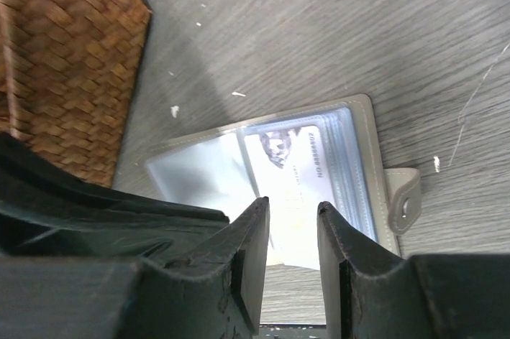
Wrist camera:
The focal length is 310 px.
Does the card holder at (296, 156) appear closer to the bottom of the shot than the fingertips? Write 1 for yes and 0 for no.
0.
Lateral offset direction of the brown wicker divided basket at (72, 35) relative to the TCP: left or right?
Left.
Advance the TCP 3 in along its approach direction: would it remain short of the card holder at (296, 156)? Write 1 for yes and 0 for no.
0
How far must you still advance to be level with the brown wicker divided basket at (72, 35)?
9.3 cm.
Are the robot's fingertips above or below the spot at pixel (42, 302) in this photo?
Above.
